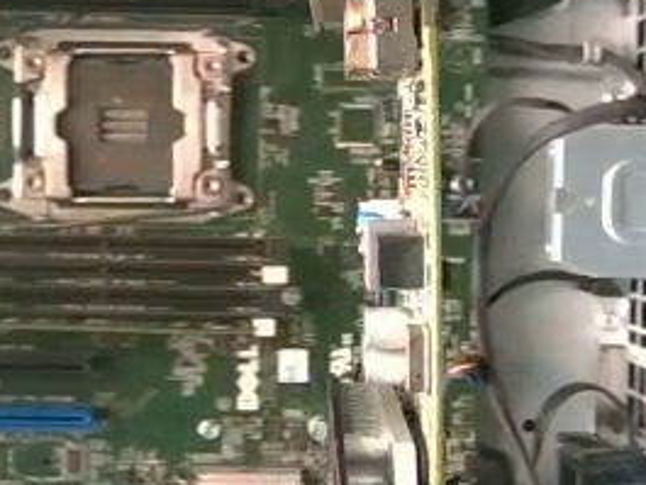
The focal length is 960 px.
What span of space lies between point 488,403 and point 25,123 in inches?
8.44

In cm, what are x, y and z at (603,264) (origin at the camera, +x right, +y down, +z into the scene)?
(9.0, 0.7, 30.6)

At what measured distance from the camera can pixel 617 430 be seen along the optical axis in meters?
0.399

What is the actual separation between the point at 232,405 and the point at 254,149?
10.3 cm

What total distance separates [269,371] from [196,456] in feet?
0.148

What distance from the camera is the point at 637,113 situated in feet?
1.046

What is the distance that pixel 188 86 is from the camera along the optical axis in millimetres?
376

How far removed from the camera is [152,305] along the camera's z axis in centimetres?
38.1

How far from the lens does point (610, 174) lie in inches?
11.92

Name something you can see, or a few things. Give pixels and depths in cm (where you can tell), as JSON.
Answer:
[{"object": "CPU socket", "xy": [115, 118], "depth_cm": 37.9}, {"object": "motherboard", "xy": [174, 361], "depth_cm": 38.5}, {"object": "gpu", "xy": [420, 140]}]

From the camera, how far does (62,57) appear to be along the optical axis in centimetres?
37.5

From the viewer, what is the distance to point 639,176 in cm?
30.3

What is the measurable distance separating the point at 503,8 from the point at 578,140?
4.33 inches

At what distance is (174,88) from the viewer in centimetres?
37.8

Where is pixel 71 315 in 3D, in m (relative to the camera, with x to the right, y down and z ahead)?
(-0.099, 0.029, 0.381)
